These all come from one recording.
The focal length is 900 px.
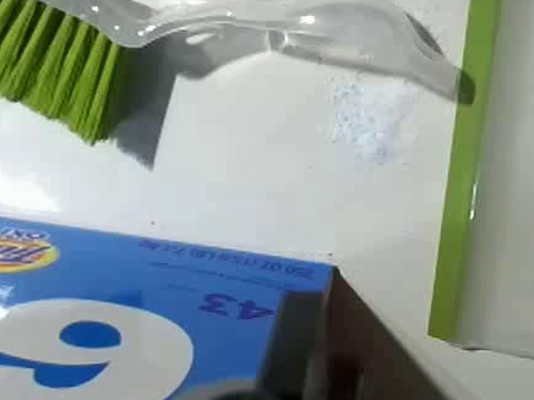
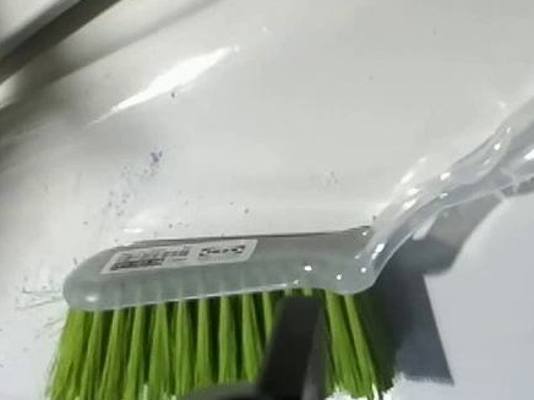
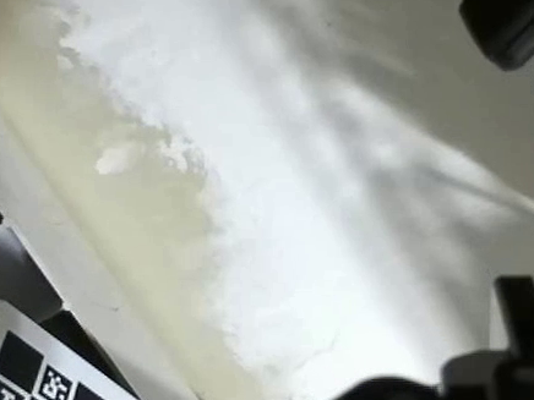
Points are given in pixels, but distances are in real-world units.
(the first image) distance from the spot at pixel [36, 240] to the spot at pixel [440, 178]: 19.5cm.
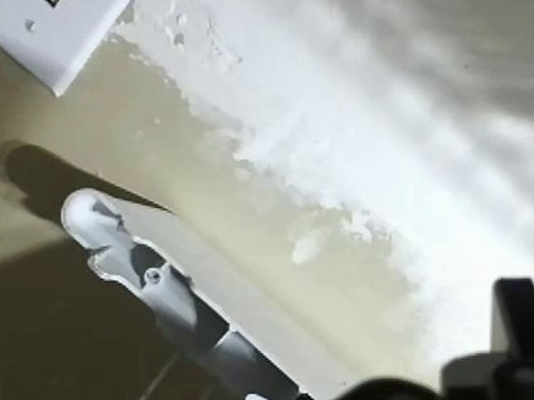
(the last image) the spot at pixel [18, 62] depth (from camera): 55.4cm.
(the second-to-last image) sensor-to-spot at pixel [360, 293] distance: 52.3cm.
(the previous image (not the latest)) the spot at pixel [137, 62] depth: 49.9cm.
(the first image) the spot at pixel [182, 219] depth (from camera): 45.4cm.
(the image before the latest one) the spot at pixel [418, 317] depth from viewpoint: 52.1cm.
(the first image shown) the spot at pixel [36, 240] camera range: 44.9cm.
